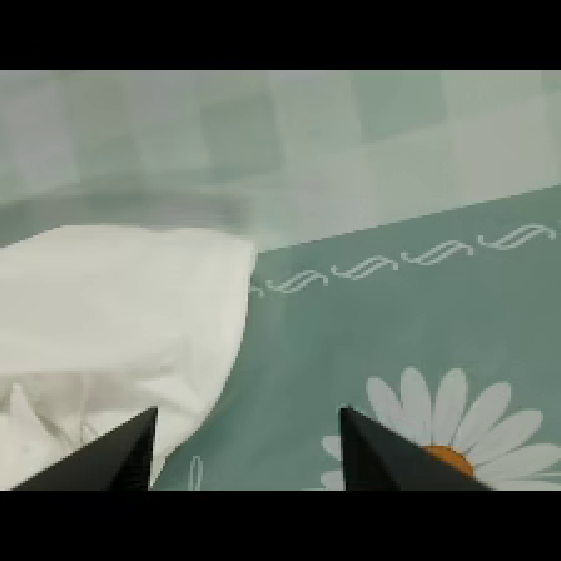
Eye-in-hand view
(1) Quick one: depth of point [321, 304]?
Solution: 306 millimeters or so.
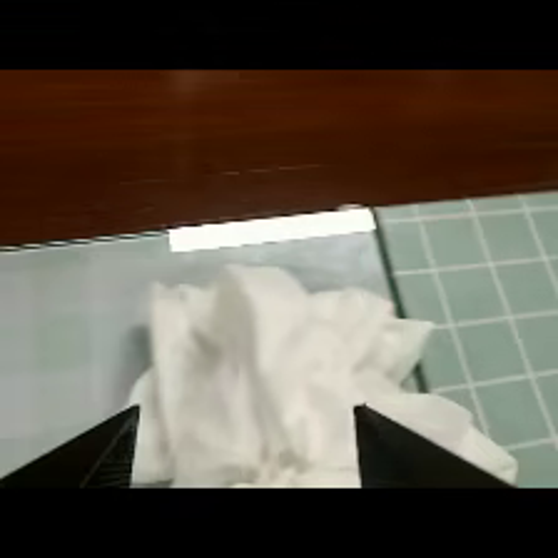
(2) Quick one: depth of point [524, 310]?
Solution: 448 millimeters or so.
